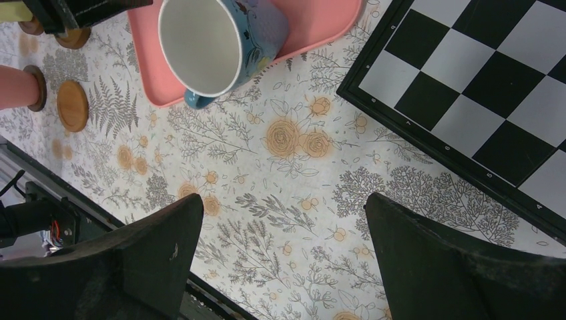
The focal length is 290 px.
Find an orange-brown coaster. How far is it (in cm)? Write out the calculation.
Location: (72, 106)
Edges: (70, 80), (74, 131)
Size in the image = √((74 − 70)² + (131 − 80)²) = 51 px
Actual size ≈ 8.9 cm
Depth = focal length × actual size / size in the image = 290 × 8.9 / 51 = 50.6 cm
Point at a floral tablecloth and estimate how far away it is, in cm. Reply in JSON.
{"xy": [294, 167], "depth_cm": 31.8}
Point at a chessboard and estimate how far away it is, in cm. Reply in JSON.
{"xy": [480, 80], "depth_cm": 21.1}
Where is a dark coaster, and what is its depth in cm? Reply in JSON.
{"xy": [42, 88], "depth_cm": 54.8}
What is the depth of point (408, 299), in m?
0.10
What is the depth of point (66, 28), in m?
0.27
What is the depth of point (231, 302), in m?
0.39
